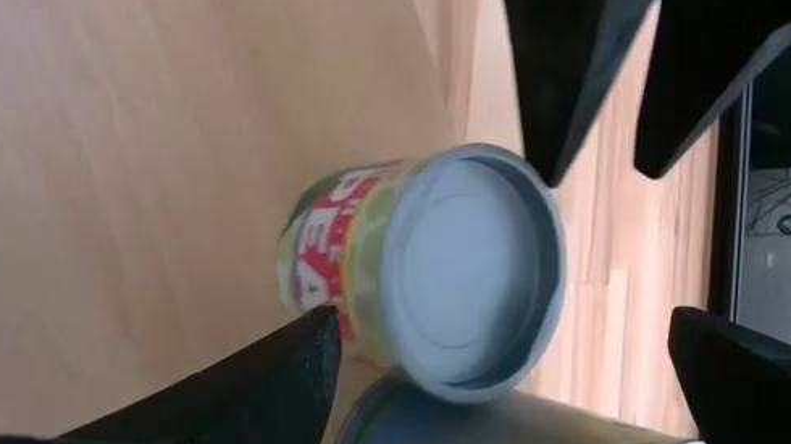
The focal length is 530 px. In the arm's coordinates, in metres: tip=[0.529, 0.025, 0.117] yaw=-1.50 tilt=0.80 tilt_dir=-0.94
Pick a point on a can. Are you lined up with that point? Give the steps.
Can: at (423, 246)
Going straight down, the gripper lands at: (442, 314)
Gap right in the picture ≈ -0.007 m
Gap up in the picture ≈ 0.016 m
Picture right, in the arm's axes = (cos(yaw), sin(yaw)) = (cos(-1.50), sin(-1.50)) = (0.071, -0.997)
Picture up, in the arm's axes = (-sin(yaw), cos(yaw)) = (0.997, 0.071)
Move = gap right · picture right + gap up · picture up = -0.007 · (0.071, -0.997) + 0.016 · (0.997, 0.071) = (0.015, 0.008) m
Goal = tip + move = (0.529, 0.025) + (0.015, 0.008) = (0.544, 0.033) m
Length of the move = √(0.015² + 0.008²) = 0.017 m
Lined up (within 0.02 m)? 0.017 < 0.02, so yes
